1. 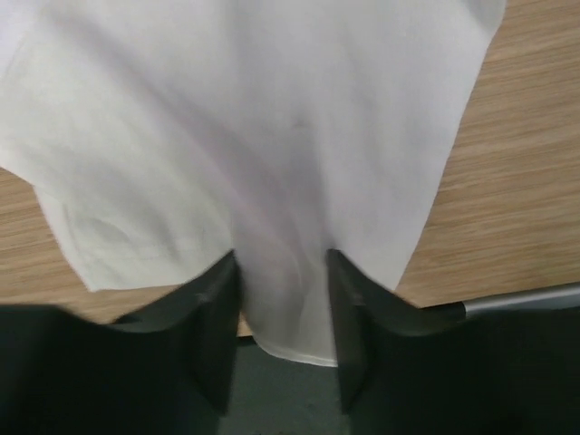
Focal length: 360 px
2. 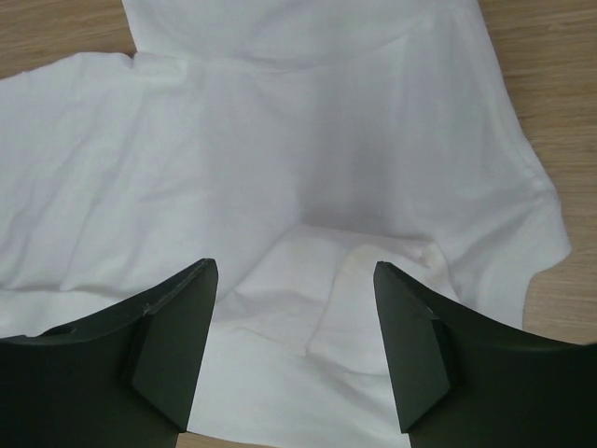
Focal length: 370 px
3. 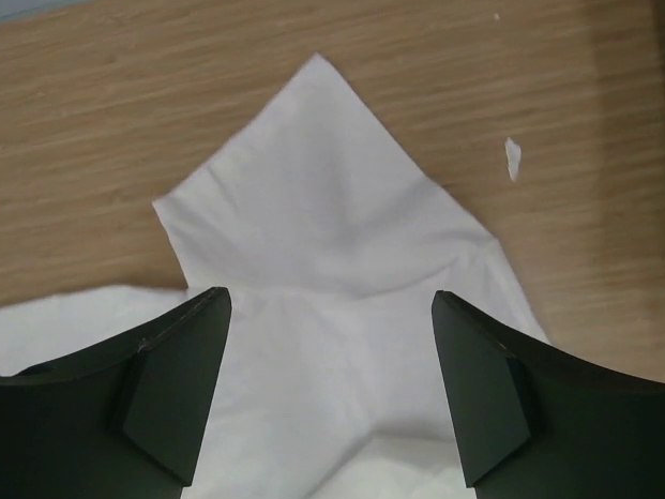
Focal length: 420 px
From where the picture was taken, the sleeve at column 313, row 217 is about 31.8 cm away.
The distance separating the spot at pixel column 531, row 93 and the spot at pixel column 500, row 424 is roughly 27.3 cm.
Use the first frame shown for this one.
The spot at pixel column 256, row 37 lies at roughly 12.0 cm from the camera.
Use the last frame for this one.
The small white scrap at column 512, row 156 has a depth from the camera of 29.6 cm.
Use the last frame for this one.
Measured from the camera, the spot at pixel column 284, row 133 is 32.0 cm away.
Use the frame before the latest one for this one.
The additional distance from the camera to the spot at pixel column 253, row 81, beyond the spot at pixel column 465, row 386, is 18.9 cm.
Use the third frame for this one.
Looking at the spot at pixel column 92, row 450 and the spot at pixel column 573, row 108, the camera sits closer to the spot at pixel column 92, row 450.
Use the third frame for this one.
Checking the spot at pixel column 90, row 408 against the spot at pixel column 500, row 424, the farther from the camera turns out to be the spot at pixel column 500, row 424.
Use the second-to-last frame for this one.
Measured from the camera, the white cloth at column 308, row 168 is 25.5 cm away.
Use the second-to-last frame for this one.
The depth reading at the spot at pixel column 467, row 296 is 23.6 cm.
